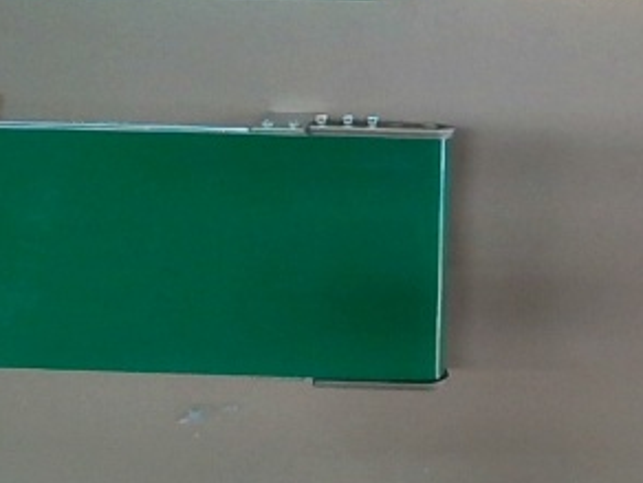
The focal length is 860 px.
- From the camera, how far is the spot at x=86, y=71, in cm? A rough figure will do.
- Approximately 57 cm
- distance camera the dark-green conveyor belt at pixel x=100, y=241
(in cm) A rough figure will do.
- Approximately 53 cm
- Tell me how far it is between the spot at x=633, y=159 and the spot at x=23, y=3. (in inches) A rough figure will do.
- Approximately 16 in
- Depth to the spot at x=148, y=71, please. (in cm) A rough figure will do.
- Approximately 57 cm
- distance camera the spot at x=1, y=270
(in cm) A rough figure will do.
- Approximately 54 cm
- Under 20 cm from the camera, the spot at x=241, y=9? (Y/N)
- N
